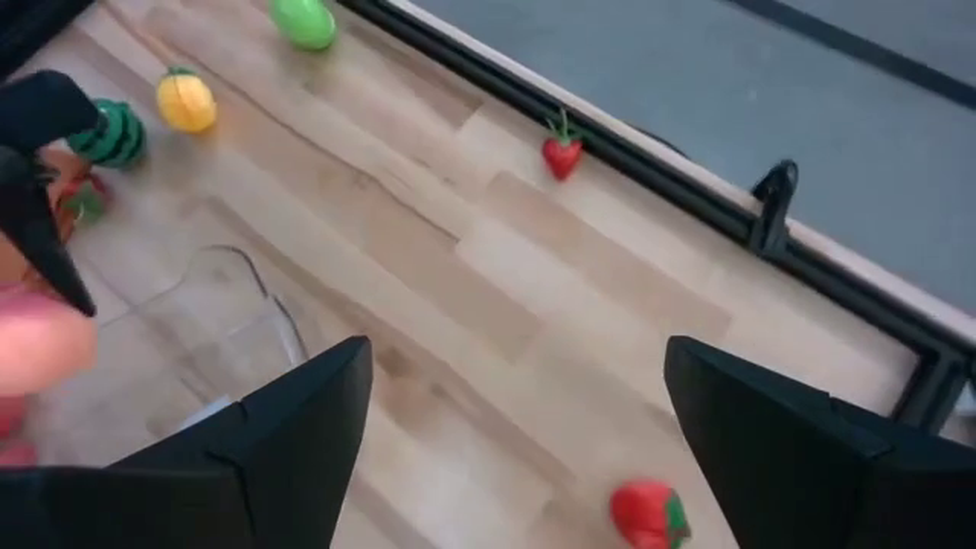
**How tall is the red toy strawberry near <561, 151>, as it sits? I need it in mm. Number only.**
28

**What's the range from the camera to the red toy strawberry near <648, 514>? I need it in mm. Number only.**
327

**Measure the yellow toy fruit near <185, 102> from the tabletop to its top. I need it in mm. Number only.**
45

